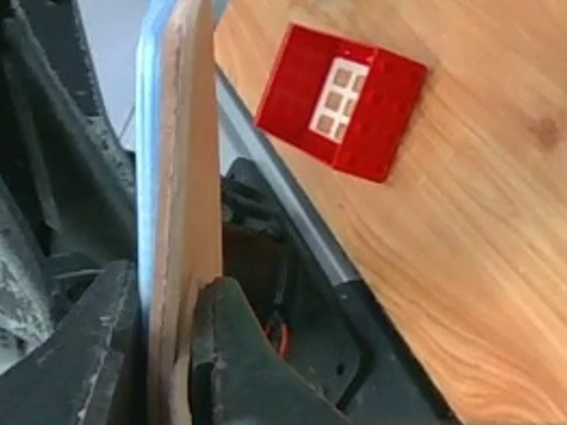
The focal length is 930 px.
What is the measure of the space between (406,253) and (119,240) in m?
0.273

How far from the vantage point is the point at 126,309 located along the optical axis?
0.125 metres

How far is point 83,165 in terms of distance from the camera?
19.9cm

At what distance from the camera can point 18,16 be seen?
209mm

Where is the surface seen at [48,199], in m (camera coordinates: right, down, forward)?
(-0.055, -0.003, 0.211)

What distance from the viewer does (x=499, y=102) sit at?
422mm

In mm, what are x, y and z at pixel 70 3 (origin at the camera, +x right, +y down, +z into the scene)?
(-51, -50, 215)

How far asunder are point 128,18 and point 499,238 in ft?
1.430

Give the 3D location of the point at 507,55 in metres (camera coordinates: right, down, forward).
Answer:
(0.100, -0.071, 0.423)

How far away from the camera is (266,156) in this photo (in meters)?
0.584

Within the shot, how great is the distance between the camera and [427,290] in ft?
1.421

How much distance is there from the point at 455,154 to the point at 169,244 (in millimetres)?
337

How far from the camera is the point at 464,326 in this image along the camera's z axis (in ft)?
1.340

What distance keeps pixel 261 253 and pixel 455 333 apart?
0.444ft

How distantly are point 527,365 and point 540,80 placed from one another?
120mm

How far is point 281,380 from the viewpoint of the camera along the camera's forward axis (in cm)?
9.8

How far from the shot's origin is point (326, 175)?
0.525 m
